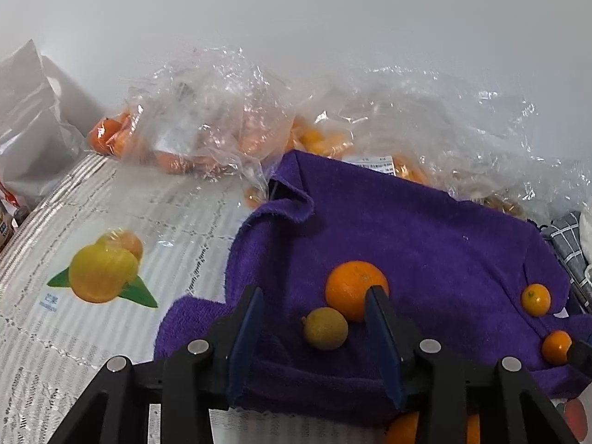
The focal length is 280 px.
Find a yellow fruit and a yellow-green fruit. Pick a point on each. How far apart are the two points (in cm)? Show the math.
Yellow fruit: pixel (101, 269), depth ≈ 15.0 cm
Yellow-green fruit: pixel (324, 328), depth ≈ 14.4 cm
Gap in the image plane ≈ 15.2 cm
Depth gap = 15.0 − 14.4 = 0.6 cm
Distance = √(gap in the image plane² + depth gap²) = √(15.2² + 0.6²) = 15.2 cm
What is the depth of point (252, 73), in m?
0.256
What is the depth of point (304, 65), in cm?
31.3
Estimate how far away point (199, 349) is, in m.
0.072
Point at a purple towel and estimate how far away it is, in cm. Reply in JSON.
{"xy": [457, 265], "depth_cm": 24.2}
